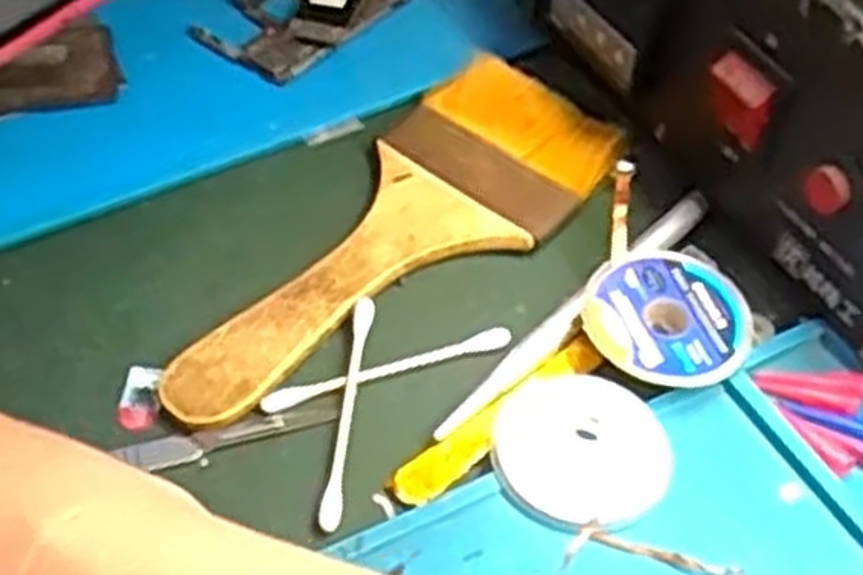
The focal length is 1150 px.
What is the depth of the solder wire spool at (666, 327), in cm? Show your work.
Edges: (580, 317), (752, 317)
True span parallel to the image plane: about 4.7 cm
Span in the image = 752 - 580 = 172 px
Depth = focal length * true span / span in the image = 1150 * 4.7 / 172 = 31.4 cm
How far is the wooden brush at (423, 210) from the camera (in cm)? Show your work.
Edges: (187, 429), (558, 93)
True span parallel to the image plane: about 14.5 cm
Span in the image = sqrt((558 - 187)^2 + (429 - 93)^2) = 501 px
Depth = focal length * true span / span in the image = 1150 * 14.5 / 501 = 33.3 cm
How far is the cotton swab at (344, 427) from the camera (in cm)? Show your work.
Edges: (364, 298), (326, 536)
True span parallel to the image plane: about 6.4 cm
Span in the image = sqrt((364 - 326)^2 + (536 - 298)^2) = 241 px
Depth = focal length * true span / span in the image = 1150 * 6.4 / 241 = 30.5 cm
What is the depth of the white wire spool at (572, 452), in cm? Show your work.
Edges: (490, 455), (673, 455)
True span parallel to the image plane: about 4.7 cm
Span in the image = 673 - 490 = 183 px
Depth = focal length * true span / span in the image = 1150 * 4.7 / 183 = 29.5 cm
